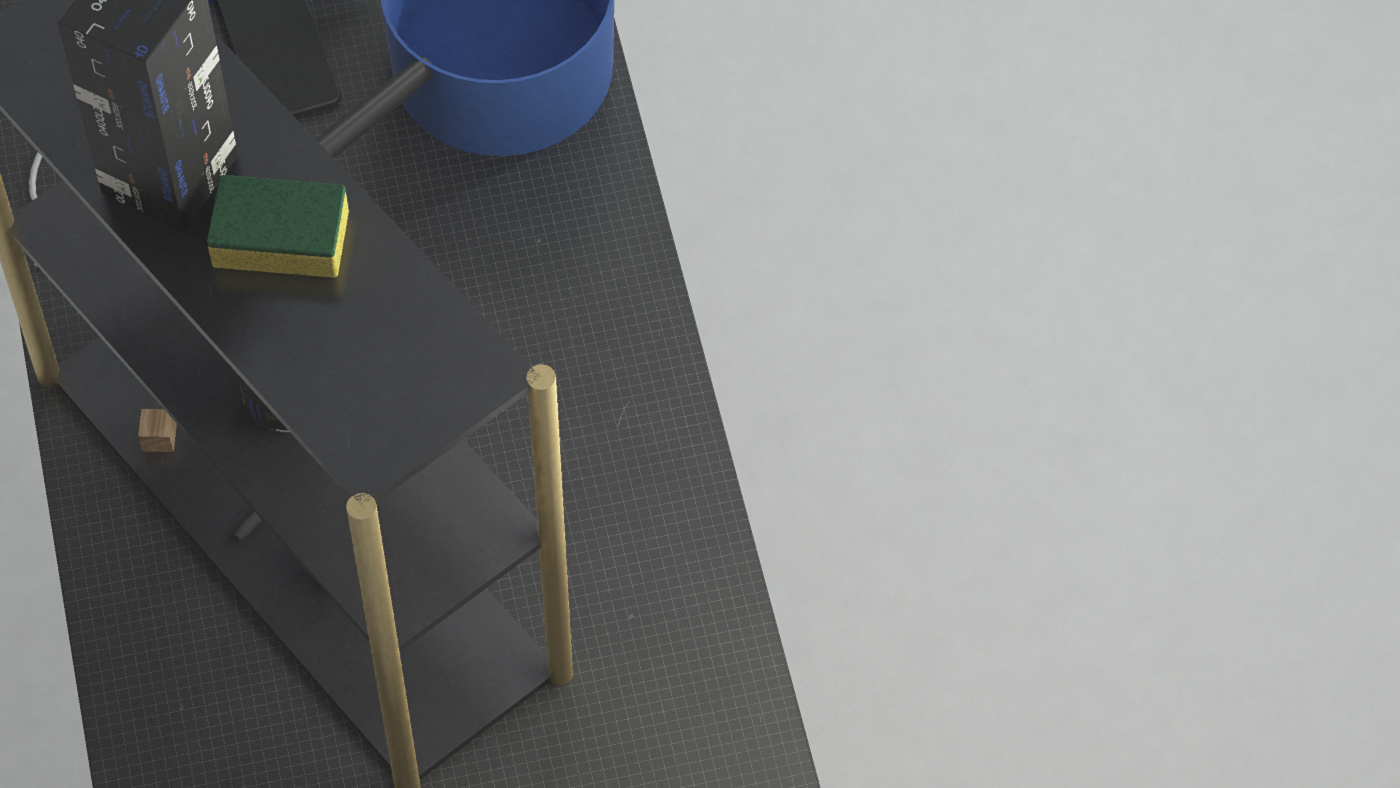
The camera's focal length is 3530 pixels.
For the cube @ (157, 431) versus the sponge @ (278, 226), closer to the camera is the sponge.
The point at (900, 111) and the point at (146, 497) differ in depth, and the closer of them is the point at (146, 497).
Of the point at (1345, 270) and the point at (100, 344), the one with the larger depth is the point at (1345, 270).
The point at (1051, 646) appears at a camera distance of 12.3 ft.
The real-world distance between the sponge @ (278, 226) and the cube @ (157, 431) is approximately 1.7 ft.
The depth of the point at (185, 460) is 9.5 ft.
Seen from the camera, the point at (510, 40) lies at a depth of 10.2 ft.
The point at (510, 40) lies at a distance from the point at (1345, 270) of about 4.1 ft.
